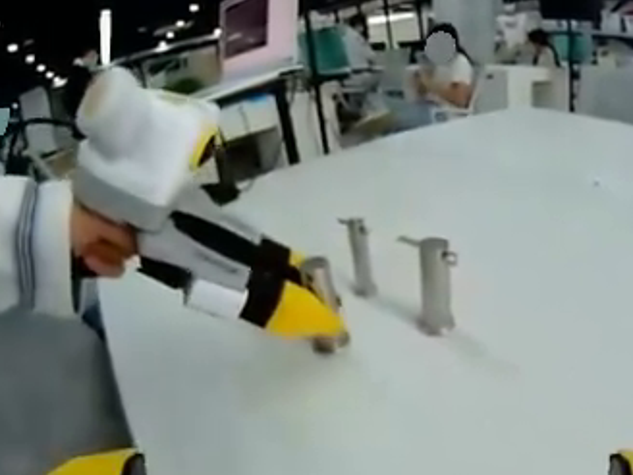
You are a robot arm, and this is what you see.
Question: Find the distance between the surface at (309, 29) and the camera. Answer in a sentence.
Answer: It's 1882 millimetres away.

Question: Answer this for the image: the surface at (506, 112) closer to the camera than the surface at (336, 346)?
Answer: no

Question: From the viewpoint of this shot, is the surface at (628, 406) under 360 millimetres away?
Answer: yes

